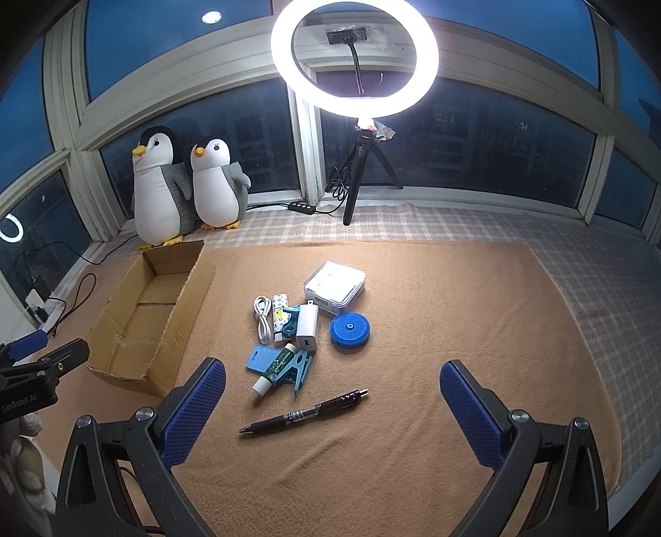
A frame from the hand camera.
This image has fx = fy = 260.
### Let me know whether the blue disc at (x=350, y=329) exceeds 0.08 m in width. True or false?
false

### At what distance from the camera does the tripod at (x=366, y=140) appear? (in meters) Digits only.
0.424

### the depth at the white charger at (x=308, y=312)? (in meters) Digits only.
0.305

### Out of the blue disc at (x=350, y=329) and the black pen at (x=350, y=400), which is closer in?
black pen

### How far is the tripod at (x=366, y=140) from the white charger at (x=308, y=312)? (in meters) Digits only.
0.343

